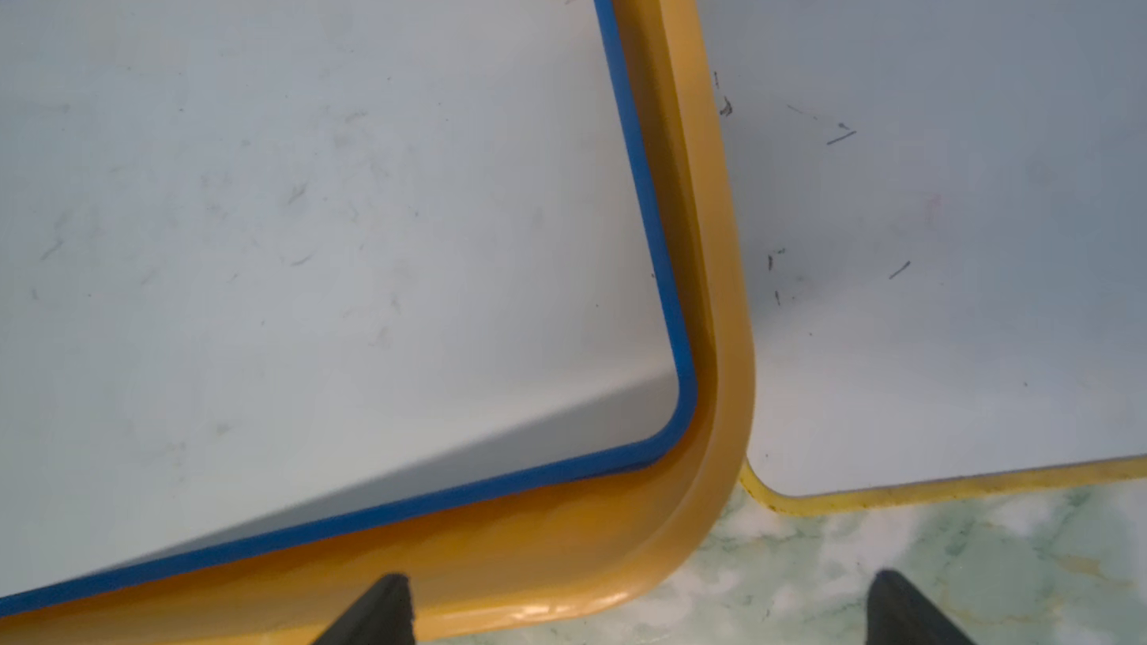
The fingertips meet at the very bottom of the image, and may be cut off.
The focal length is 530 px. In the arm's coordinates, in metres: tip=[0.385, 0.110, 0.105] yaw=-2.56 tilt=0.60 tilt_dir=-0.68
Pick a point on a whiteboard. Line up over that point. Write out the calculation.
Whiteboard: at (256, 269)
Going straight down, the gripper lands at: (640, 562)
Offset right in the image ~ -0.148 m
Offset up in the image ~ 0.070 m
Image right, in the arm's axes = (cos(yaw), sin(yaw)) = (cos(-2.56), sin(-2.56)) = (-0.836, -0.549)
Image up, in the arm's axes = (-sin(yaw), cos(yaw)) = (0.549, -0.836)
Move = offset right * image right + offset up * image up = -0.148 * (-0.836, -0.549) + 0.070 * (0.549, -0.836) = (0.162, 0.023) m
Target = tip + move = (0.385, 0.110) + (0.162, 0.023) = (0.547, 0.133) m
Distance to move = sqrt(0.162**2 + 0.023**2) = 0.164 m
Already lined up (within 0.02 m)? 0.164 >= 0.02, so no
